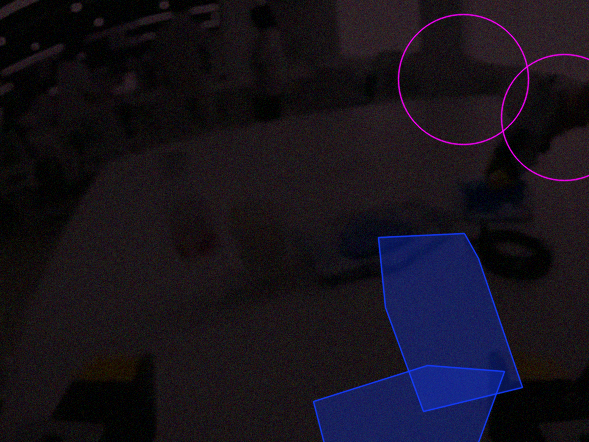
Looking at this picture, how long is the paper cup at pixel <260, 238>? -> 9.6cm
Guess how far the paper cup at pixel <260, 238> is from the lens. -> 34.2cm
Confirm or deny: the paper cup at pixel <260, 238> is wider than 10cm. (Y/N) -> N
